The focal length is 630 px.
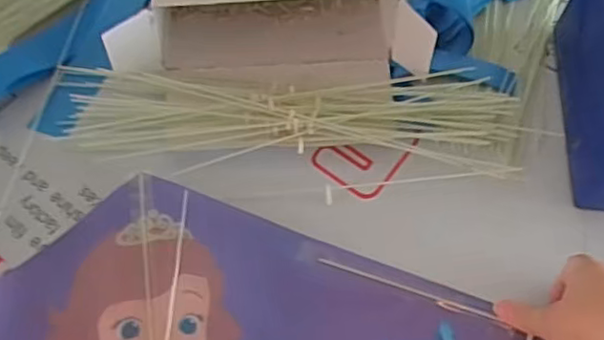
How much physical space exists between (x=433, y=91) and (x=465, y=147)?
5.7cm

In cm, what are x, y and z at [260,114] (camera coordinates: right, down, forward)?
(-3.5, -4.8, 54.3)

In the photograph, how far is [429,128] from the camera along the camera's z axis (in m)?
0.56

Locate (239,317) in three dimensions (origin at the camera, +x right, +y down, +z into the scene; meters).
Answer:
(-0.048, 0.112, 0.477)

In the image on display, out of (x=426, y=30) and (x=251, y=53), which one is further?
(x=251, y=53)

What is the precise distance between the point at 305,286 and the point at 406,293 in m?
0.08

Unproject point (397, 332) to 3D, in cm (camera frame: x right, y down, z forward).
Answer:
(7.2, 12.3, 47.2)

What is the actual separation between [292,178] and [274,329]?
130 millimetres

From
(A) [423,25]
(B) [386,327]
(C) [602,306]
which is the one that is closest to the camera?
(C) [602,306]

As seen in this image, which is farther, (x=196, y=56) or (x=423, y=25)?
(x=196, y=56)

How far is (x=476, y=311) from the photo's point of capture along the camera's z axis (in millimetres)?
479

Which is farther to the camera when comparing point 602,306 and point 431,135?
point 431,135

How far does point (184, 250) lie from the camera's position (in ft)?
1.64

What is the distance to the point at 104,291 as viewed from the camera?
0.49m

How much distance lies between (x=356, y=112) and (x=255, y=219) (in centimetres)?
12.8

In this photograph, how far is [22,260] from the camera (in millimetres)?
507

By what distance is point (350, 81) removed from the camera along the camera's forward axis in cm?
57.5

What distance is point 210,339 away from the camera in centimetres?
47.0

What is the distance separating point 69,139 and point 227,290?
198 millimetres

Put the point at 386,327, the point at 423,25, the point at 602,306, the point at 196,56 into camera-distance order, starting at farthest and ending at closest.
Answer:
the point at 196,56 > the point at 423,25 > the point at 386,327 > the point at 602,306

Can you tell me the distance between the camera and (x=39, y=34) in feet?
1.99

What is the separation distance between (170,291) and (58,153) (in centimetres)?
16.5

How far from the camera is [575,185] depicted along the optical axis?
52.5 centimetres
